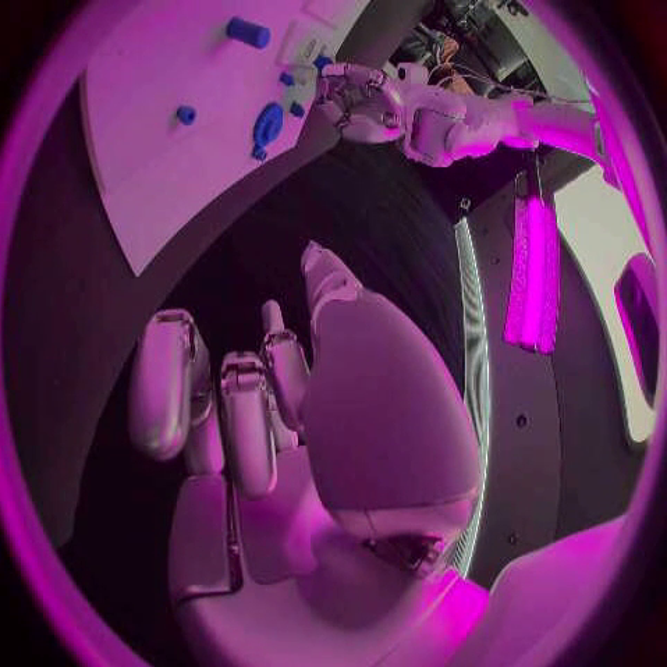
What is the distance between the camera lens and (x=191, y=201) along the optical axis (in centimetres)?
18.3

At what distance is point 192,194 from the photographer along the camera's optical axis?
0.177 meters

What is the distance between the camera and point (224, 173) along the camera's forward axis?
0.694 ft

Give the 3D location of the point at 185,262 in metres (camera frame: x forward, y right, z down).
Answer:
(0.258, -0.255, -0.100)

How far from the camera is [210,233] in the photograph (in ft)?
0.942

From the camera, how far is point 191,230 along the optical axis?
227 mm

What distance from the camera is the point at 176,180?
0.443 ft

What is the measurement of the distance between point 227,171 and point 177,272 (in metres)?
0.158

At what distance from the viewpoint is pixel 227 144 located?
0.173m

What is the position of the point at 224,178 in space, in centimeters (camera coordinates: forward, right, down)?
(22.1, -16.3, -18.9)

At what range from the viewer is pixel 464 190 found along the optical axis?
2022mm

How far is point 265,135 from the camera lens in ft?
0.703

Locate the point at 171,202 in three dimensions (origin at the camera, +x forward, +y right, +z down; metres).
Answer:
(0.149, -0.186, -0.123)
